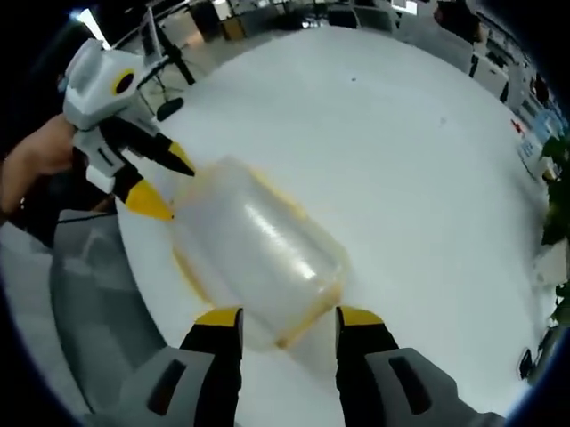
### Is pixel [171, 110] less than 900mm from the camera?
yes

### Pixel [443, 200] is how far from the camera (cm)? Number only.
19.4

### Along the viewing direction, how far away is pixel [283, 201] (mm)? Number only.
236

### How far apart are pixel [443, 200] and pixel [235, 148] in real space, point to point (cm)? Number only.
33.0

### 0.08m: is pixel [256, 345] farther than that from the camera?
yes

